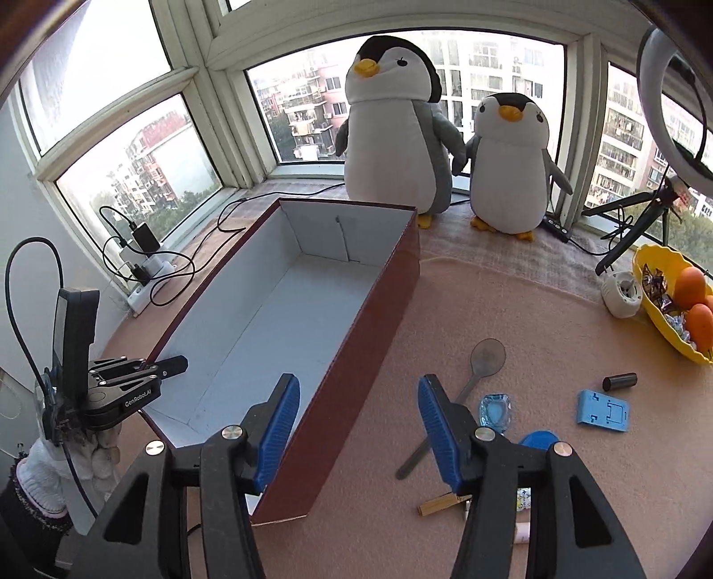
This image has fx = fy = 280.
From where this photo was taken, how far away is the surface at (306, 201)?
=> ~0.321 m
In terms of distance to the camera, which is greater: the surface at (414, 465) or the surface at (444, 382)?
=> The surface at (444, 382)
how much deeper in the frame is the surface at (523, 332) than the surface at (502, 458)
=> ~0.209 m
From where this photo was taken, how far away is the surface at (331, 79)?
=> ~0.396 m
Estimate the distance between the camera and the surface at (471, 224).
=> ~0.390 m
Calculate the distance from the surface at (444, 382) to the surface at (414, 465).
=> ~0.088 m
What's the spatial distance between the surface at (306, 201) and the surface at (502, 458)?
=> ~0.331 m
